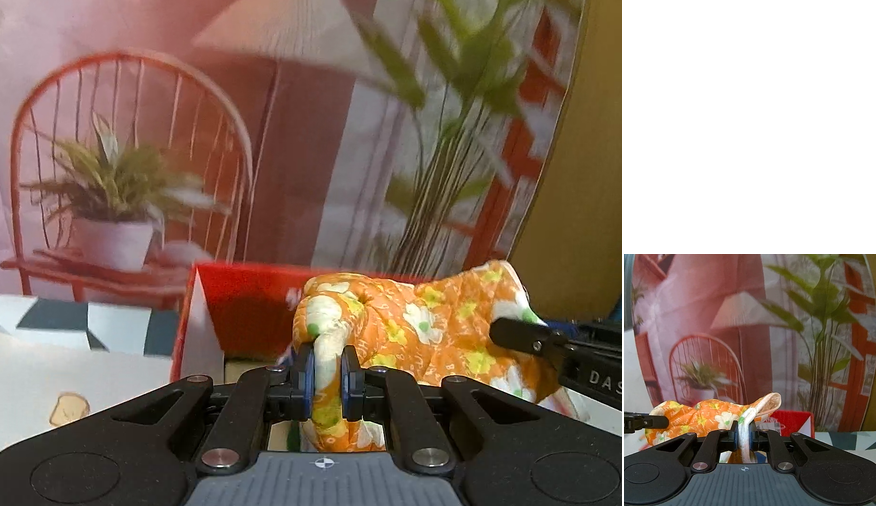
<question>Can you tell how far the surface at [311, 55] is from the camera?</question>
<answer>Maybe 0.425 m.</answer>
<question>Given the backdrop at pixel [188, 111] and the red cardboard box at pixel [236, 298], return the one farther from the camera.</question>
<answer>The backdrop, by depth.</answer>
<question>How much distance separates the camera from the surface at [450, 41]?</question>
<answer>Somewhere near 0.432 m.</answer>
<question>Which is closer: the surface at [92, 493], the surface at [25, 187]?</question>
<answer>That's the surface at [92, 493].</answer>
